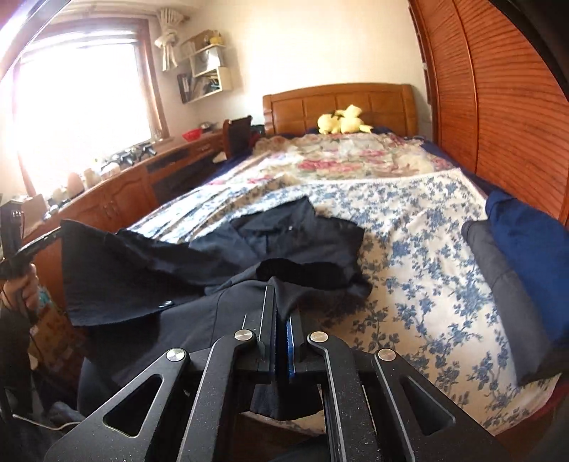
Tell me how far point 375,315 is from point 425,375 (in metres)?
0.132

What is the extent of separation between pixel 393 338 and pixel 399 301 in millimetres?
82

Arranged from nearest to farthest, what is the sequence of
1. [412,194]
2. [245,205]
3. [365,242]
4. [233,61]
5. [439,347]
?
[439,347] < [365,242] < [412,194] < [245,205] < [233,61]

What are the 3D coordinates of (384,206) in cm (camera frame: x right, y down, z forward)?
(32.5, -8.9, 61.3)

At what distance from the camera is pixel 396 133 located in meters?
1.572

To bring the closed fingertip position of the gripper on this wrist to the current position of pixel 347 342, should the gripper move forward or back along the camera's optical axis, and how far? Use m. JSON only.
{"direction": "forward", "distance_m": 0.143}

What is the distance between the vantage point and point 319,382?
6.3 cm

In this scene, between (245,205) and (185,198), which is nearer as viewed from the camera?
(245,205)

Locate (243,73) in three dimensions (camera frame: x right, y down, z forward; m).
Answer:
(-0.368, -1.700, 1.823)

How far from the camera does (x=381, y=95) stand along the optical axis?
4.900ft

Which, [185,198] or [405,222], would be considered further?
[185,198]

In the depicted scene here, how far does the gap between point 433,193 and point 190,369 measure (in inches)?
31.29

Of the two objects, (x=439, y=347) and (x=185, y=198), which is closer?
(x=439, y=347)

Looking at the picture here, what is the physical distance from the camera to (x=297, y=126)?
1881mm

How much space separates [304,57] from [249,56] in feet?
1.920

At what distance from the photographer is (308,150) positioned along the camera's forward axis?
1507mm

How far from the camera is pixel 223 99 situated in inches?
80.91

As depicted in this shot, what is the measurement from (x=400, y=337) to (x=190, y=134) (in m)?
2.282

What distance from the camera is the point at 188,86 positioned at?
6.074 feet

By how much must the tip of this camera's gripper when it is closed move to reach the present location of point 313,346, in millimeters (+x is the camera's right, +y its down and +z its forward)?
(12, 4, -57)

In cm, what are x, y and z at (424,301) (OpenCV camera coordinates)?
(24.6, 11.2, 29.8)

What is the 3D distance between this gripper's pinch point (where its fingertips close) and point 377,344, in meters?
0.219

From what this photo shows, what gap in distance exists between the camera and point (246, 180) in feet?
3.647

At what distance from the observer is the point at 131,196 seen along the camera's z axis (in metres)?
1.206

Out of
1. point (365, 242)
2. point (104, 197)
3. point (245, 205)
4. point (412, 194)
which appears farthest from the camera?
point (104, 197)

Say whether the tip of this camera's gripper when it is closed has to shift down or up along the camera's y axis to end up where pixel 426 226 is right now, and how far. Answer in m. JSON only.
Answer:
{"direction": "up", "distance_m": 0.059}

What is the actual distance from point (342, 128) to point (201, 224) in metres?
1.437
